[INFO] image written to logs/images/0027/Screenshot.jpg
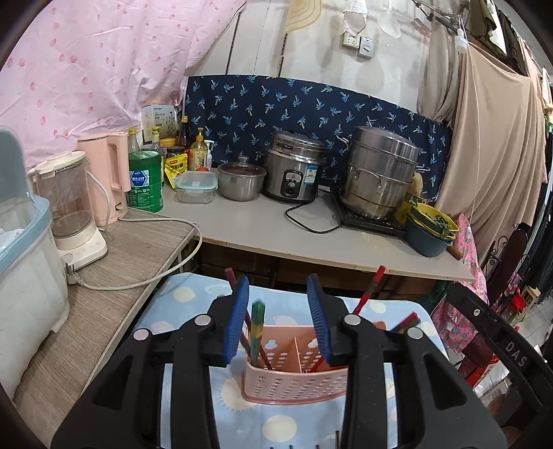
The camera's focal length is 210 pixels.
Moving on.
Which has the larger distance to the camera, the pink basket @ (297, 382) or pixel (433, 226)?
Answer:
Pixel (433, 226)
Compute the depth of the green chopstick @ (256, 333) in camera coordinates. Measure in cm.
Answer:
13.7 centimetres
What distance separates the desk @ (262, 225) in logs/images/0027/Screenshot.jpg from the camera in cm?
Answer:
65.6 centimetres
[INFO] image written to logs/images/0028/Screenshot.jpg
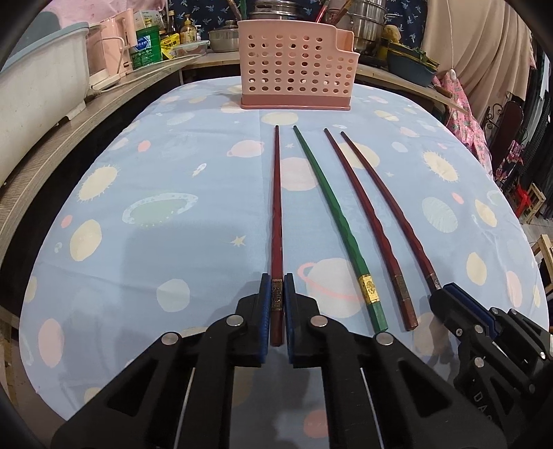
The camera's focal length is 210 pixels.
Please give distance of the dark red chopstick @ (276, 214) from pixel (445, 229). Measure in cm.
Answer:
16.3 centimetres
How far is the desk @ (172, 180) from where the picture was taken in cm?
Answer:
18.7 centimetres
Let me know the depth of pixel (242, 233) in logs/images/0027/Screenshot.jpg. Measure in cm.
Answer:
59.7 centimetres
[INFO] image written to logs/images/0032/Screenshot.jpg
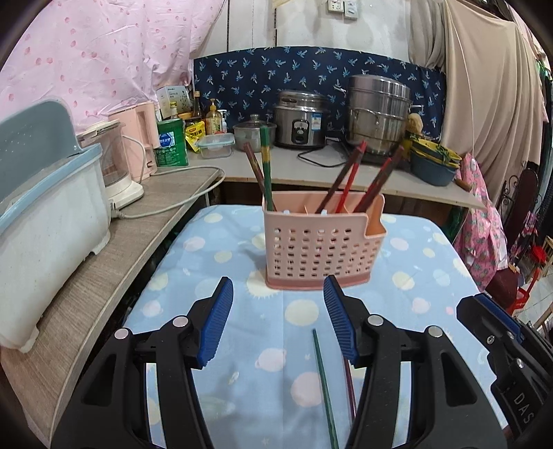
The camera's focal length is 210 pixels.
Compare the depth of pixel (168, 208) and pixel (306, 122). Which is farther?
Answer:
Pixel (306, 122)
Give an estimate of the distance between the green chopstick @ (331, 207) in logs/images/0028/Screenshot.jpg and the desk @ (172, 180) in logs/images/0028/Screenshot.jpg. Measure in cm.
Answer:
15.0 centimetres
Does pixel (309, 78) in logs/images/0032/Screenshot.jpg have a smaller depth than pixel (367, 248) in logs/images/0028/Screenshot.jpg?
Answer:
Nope
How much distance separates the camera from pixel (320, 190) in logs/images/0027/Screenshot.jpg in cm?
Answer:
106.1 centimetres
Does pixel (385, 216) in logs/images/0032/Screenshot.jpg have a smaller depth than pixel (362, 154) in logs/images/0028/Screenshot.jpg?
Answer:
Nope
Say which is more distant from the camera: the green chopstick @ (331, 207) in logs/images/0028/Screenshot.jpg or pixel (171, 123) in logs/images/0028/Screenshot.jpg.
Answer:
Pixel (171, 123) in logs/images/0028/Screenshot.jpg
